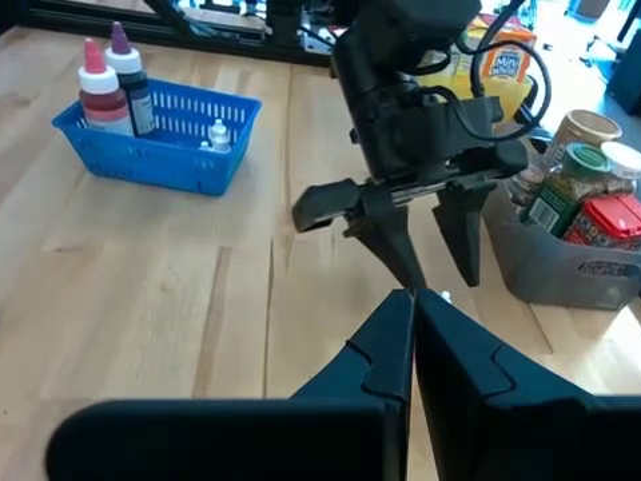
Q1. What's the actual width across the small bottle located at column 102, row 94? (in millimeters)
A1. roughly 32 mm

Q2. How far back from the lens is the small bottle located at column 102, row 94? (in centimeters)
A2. That's 36 cm.

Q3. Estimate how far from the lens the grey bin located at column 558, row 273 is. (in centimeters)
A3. Its depth is about 36 cm.

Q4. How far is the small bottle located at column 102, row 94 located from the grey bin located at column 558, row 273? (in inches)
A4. roughly 16 in

